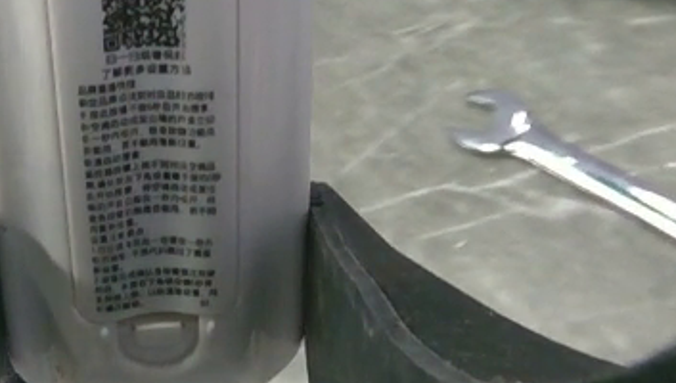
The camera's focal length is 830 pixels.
From the camera, point 152,41 is more distant than point 460,355 by 2.9 centimeters.
Seen from the camera, point 115,79 lies at a depth of 10.6 centimeters.
The real-world distance between point 253,316 and point 460,355 is approximately 5.8 centimeters.
The camera is separated from point 253,316 by 12.8 centimeters.
The depth of point 334,100 is 58.5 centimeters.
